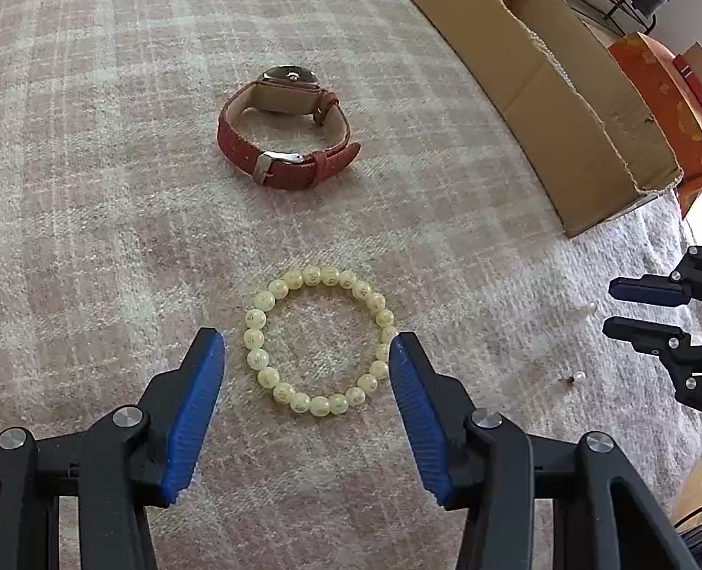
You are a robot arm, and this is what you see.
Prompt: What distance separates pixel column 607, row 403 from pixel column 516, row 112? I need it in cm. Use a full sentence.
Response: From pixel column 607, row 403 to pixel column 516, row 112 it is 20.5 centimeters.

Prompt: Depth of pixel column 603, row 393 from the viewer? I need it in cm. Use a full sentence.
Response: The range from the camera to pixel column 603, row 393 is 22.1 centimeters.

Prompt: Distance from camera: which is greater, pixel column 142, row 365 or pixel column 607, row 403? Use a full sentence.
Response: For pixel column 142, row 365 versus pixel column 607, row 403, the deeper object is pixel column 607, row 403.

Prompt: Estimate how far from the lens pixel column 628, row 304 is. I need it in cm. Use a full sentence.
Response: Pixel column 628, row 304 lies at roughly 26.1 centimeters from the camera.

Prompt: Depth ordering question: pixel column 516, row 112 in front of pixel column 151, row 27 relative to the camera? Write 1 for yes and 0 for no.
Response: 0

